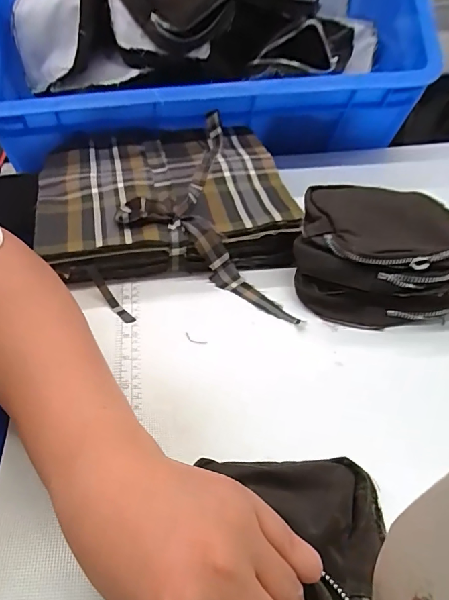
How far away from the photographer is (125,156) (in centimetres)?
51.5

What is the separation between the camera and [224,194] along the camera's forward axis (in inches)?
17.96

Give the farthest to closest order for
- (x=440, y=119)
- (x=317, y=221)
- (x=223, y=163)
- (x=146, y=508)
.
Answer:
(x=440, y=119) > (x=223, y=163) > (x=317, y=221) > (x=146, y=508)

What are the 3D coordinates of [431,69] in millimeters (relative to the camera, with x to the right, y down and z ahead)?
(216, -230, 573)

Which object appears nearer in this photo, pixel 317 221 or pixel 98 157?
pixel 317 221

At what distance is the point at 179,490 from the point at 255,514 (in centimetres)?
3.6

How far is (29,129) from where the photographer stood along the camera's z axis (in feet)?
1.721

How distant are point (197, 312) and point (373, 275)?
147mm

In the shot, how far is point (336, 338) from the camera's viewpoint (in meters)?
0.362

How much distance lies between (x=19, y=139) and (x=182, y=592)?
21.63 inches

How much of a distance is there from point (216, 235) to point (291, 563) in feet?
0.969

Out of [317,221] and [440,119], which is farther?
[440,119]

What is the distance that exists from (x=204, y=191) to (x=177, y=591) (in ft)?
1.262

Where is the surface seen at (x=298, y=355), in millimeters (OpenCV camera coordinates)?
(59, 50, 348)

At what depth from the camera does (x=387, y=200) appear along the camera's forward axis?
45.4 cm

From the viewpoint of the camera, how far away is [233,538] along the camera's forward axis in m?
0.150

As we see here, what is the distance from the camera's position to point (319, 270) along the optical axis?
389mm

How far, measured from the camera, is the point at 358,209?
1.444ft

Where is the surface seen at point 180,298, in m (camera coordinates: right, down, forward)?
(-0.043, 0.004, 0.390)

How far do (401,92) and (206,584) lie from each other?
587mm

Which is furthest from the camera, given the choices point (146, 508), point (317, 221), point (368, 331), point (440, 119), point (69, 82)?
point (440, 119)

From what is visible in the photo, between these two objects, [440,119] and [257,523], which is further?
[440,119]

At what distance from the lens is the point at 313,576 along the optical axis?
0.548ft
